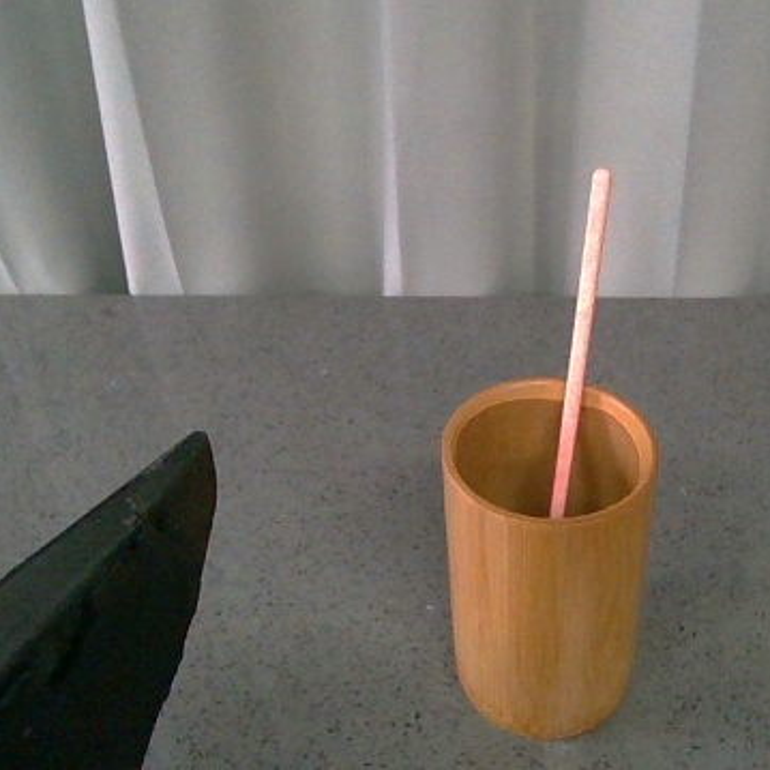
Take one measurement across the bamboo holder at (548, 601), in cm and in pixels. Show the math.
True span ≈ 7.6 cm
Opposite edges: (449, 559), (646, 559)
Span in pixels = 646 − 449 = 197 px
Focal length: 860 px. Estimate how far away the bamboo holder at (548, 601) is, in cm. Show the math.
Depth = focal length × true span ÷ span in pixels = 860 × 7.6 ÷ 197 = 33.2 cm
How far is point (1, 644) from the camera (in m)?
0.07
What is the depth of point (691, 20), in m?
0.54
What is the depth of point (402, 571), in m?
0.44
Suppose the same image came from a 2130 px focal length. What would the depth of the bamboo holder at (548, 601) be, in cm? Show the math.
Depth = focal length × true span ÷ span in pixels = 2130 × 7.6 ÷ 197 = 82.2 cm
